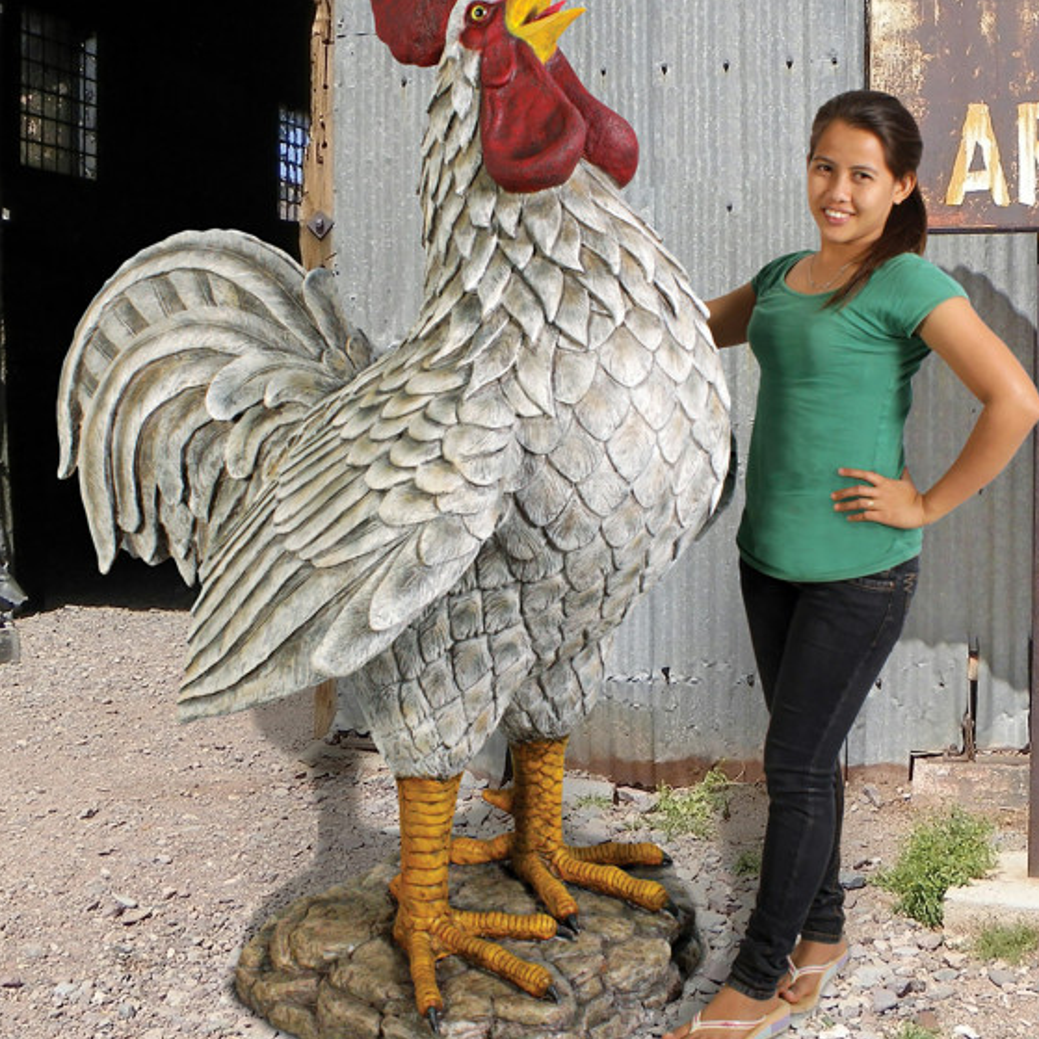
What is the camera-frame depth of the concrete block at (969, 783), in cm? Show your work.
Opposite edges: (910, 782), (1029, 782)
Actual size across the view ~ 31.4 cm
Size in pixels = 1029 - 910 = 119 px
Focal length ~ 1210 px
Distance = focal length * actual size / size in pixels = 1210 * 31.4 / 119 = 319.3 cm
